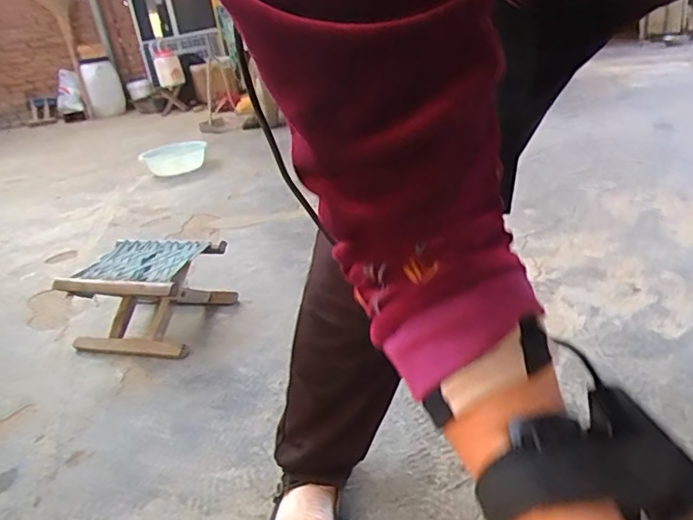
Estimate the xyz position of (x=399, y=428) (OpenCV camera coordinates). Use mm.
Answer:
(80, 256, 805)

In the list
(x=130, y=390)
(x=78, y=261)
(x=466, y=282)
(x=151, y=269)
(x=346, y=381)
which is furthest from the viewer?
(x=78, y=261)

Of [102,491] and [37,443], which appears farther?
[37,443]

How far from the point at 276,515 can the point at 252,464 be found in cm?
15.2

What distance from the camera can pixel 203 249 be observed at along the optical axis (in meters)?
1.224

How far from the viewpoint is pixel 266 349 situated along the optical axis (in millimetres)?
1110

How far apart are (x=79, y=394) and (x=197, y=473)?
405mm

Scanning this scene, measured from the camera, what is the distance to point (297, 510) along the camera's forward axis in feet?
2.062

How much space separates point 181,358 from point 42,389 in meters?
0.292

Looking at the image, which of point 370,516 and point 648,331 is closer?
point 370,516

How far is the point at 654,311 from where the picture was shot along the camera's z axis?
0.987 meters

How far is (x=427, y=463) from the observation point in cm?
73.7

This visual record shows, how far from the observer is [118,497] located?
2.533 ft

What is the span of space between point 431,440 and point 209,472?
33.5cm

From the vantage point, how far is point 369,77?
7.21 inches

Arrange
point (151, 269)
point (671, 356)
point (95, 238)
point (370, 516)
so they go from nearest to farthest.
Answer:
point (370, 516)
point (671, 356)
point (151, 269)
point (95, 238)

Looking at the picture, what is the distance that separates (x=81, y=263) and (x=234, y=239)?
61.6 cm

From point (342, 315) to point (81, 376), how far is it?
34.92 inches

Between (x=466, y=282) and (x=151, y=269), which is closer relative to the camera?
(x=466, y=282)

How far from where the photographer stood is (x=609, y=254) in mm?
1268

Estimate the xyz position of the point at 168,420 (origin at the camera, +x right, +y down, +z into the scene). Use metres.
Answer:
(-0.314, 0.283, 0.936)

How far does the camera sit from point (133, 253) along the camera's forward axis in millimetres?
1252

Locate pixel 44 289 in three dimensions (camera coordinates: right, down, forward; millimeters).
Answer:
(-921, 91, 1618)
